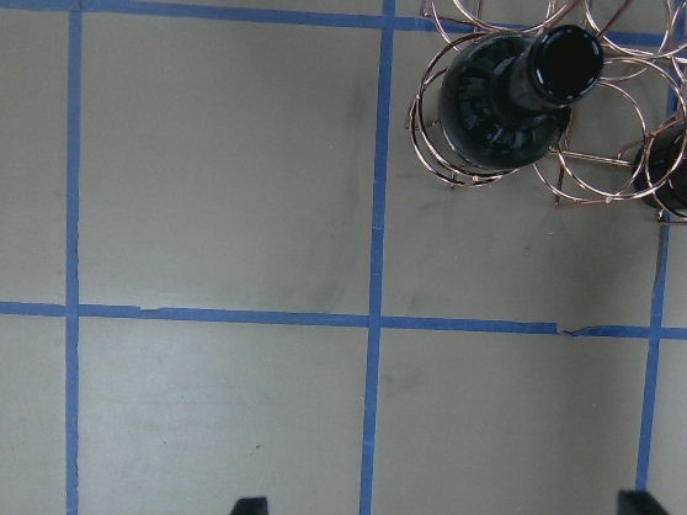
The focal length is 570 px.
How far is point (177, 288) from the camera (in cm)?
46.1
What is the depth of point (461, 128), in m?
0.299
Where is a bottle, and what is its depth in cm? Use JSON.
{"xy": [510, 89], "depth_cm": 25.0}
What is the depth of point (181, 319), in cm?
46.3
